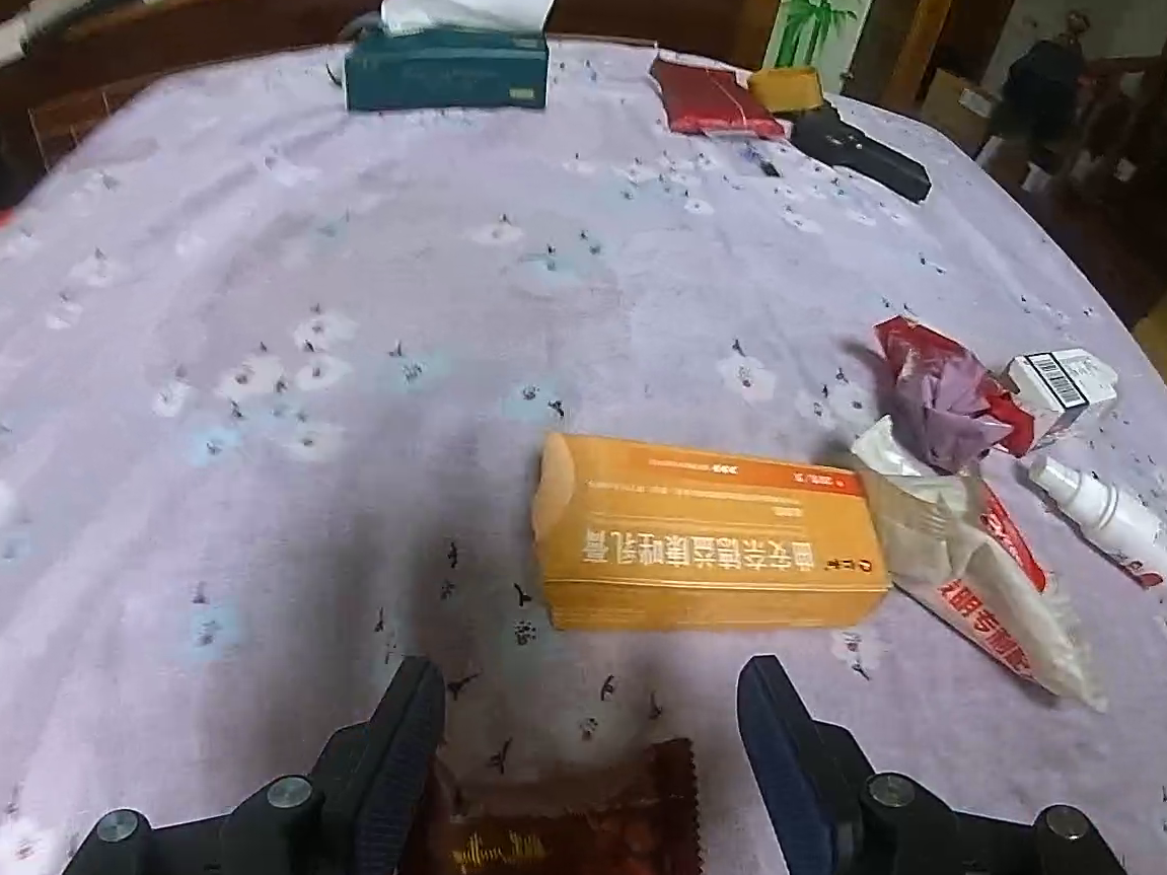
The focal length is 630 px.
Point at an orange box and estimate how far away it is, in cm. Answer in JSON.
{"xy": [704, 538], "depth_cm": 17.0}
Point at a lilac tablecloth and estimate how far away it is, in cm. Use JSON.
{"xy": [192, 341], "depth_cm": 21.9}
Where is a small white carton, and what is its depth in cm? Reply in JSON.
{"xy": [1064, 386], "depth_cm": 22.9}
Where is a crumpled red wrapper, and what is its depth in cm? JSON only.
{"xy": [942, 386], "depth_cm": 20.9}
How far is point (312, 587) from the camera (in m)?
0.171
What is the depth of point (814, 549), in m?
0.172
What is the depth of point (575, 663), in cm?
17.0
